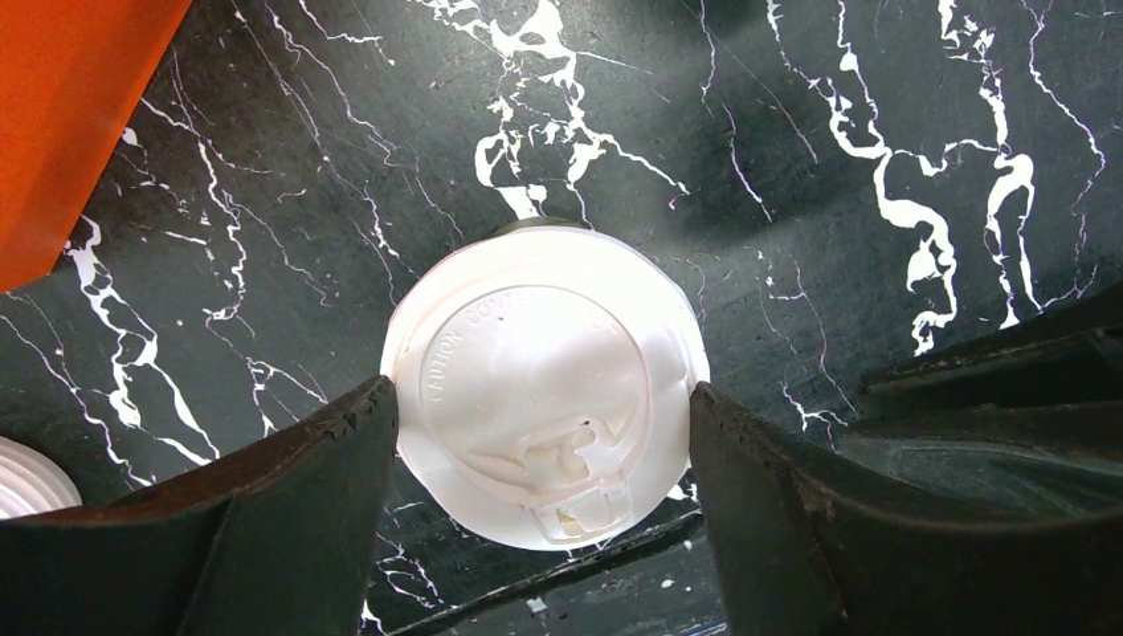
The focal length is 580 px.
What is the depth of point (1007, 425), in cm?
10.2
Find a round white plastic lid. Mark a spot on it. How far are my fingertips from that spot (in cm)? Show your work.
Where the fingertips would meet: pixel (542, 391), depth ≈ 14.9 cm
Round white plastic lid: pixel (543, 384), depth ≈ 14.6 cm
Forward = object depth − fingertip depth = 14.6 − 14.9 = -0.3 cm
Right of the fingertips ≈ 0.0 cm
Down from the fingertips ≈ -0.2 cm
Straight-line distance = √(forward² + right² + down²) = √((-0.3)² + 0.0² + (-0.2)²) = 0.4 cm
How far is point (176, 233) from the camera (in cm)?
24.7
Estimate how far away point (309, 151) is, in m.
0.236
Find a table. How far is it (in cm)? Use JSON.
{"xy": [821, 159], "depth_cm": 24.0}
